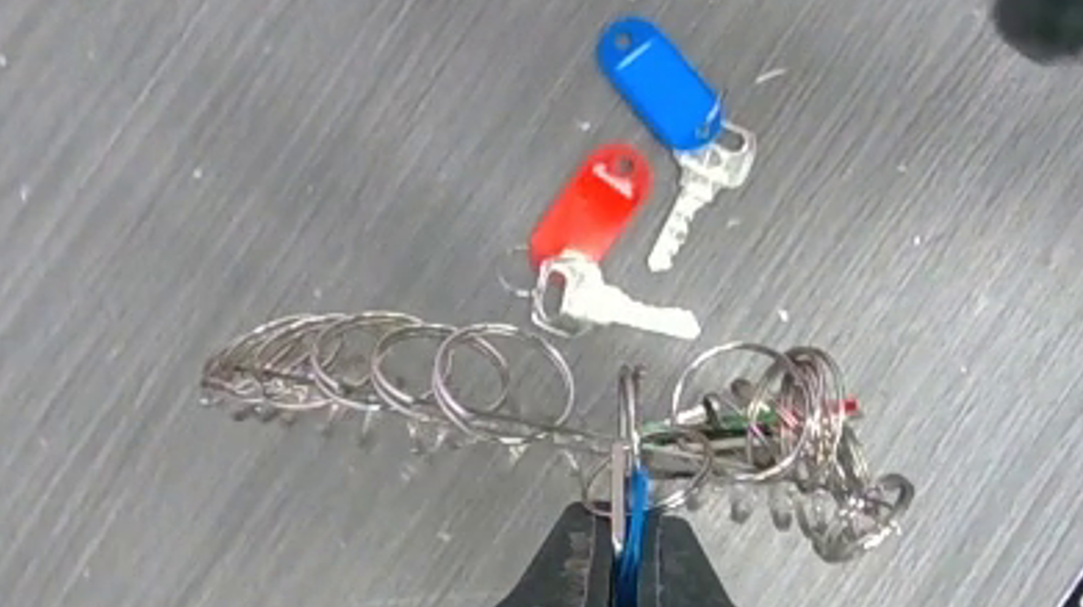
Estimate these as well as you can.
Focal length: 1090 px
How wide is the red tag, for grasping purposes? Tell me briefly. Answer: Probably around 2.2 centimetres.
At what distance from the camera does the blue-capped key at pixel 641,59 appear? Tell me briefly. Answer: 34.2 centimetres, roughly.
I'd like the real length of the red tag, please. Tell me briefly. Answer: Roughly 4.0 centimetres.
